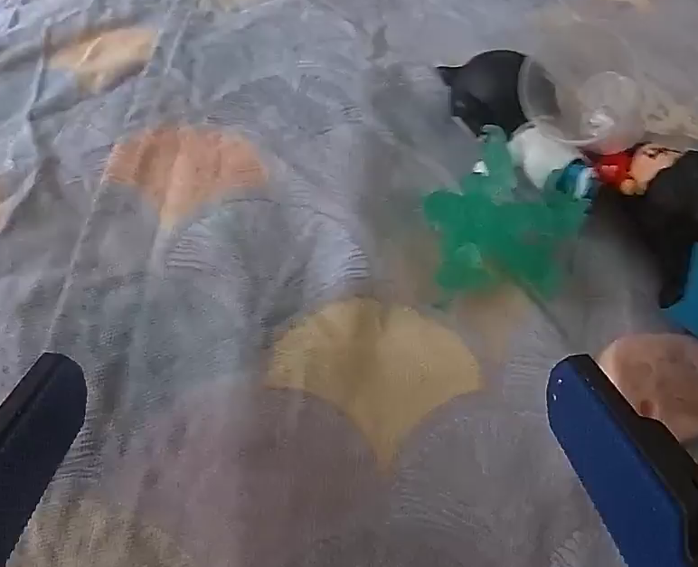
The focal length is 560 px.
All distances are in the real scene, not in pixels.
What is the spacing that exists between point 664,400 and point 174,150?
0.173 meters

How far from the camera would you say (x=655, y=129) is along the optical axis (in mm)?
205

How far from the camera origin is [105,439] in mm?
124

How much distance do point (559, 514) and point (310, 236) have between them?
0.349 ft

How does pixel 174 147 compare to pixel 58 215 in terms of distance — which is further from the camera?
pixel 174 147

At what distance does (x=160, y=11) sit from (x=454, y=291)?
0.188 meters

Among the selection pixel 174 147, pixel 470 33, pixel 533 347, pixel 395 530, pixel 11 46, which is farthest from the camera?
pixel 470 33

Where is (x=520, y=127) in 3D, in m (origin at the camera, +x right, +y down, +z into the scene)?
(0.058, -0.051, 0.176)

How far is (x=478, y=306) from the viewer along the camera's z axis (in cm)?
16.0

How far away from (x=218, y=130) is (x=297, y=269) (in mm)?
64

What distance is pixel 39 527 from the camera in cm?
10.8

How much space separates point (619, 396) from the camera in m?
0.093

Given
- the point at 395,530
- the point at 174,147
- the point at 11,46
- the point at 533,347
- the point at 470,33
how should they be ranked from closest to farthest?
the point at 395,530, the point at 533,347, the point at 174,147, the point at 11,46, the point at 470,33

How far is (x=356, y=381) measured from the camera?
142 millimetres

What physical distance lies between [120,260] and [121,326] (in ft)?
0.073

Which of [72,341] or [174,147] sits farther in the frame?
[174,147]

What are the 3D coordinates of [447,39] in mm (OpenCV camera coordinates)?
(47, -112, 239)

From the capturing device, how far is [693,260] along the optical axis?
0.144 m

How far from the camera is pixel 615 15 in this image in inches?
11.17

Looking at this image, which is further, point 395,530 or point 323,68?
point 323,68

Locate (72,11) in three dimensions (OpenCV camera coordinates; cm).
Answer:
(-13.5, -12.9, 22.2)

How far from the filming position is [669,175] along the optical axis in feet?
0.492

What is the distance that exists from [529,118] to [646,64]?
0.153 metres
